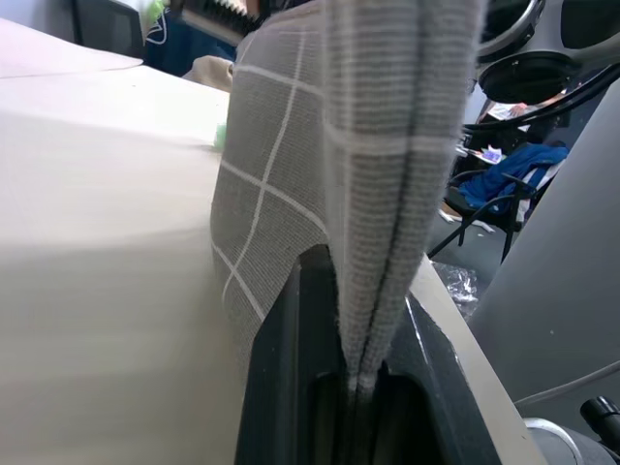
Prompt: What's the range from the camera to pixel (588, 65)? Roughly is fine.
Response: ~0.26 m

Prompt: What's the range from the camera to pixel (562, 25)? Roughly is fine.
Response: ~0.24 m

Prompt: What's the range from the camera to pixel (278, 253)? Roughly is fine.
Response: ~0.12 m

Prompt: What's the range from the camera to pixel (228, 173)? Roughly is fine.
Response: ~0.16 m

